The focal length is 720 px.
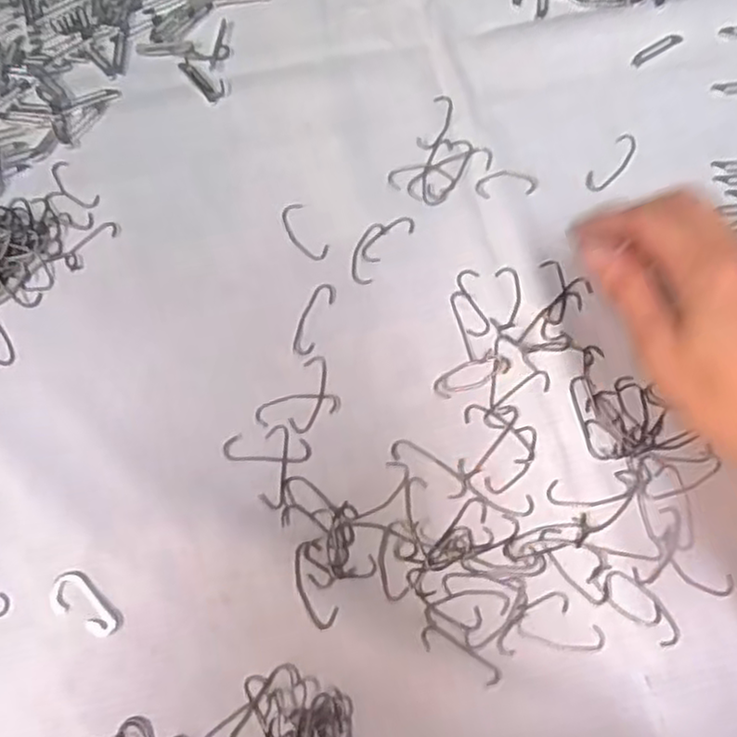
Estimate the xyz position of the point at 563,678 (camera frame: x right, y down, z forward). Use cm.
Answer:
(8.9, 14.1, 32.7)

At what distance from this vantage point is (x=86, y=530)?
350 millimetres

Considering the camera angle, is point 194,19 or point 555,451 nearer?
point 555,451

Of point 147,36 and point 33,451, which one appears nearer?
point 33,451

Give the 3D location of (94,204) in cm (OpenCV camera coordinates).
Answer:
(-15.3, -9.1, 40.2)

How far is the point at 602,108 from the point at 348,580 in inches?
11.62

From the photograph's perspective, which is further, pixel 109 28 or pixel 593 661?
pixel 109 28

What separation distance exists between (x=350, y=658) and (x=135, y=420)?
0.517 ft

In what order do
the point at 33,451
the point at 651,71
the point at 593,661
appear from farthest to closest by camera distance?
the point at 651,71 > the point at 33,451 > the point at 593,661

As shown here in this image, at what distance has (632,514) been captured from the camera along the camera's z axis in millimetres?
349

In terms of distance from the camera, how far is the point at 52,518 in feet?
1.16

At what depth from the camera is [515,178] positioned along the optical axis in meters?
0.40

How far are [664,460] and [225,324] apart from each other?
234mm

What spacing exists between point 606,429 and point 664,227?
4.29 inches

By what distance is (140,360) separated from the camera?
0.38 metres

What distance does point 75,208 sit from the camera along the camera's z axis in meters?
0.40

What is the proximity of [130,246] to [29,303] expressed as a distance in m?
0.06

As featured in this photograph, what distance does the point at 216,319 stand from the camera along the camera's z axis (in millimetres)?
382

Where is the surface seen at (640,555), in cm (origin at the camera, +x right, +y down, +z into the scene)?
(13.0, 8.9, 34.4)

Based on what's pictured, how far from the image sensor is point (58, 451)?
0.36m

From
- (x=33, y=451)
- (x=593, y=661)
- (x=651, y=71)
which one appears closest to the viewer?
(x=593, y=661)

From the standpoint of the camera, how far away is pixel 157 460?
1.178 ft

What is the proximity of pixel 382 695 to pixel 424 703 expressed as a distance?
1.9 centimetres
